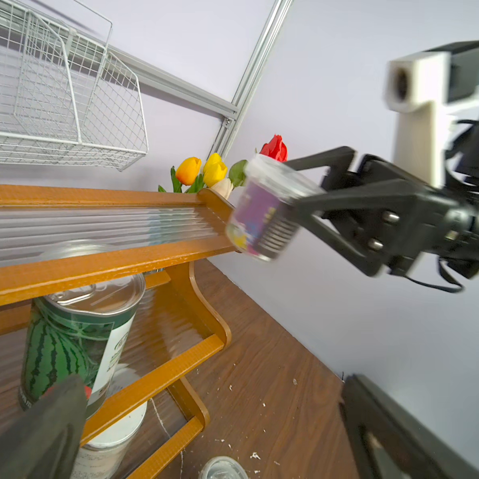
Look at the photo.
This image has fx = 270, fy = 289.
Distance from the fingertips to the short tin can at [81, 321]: 4.4 in.
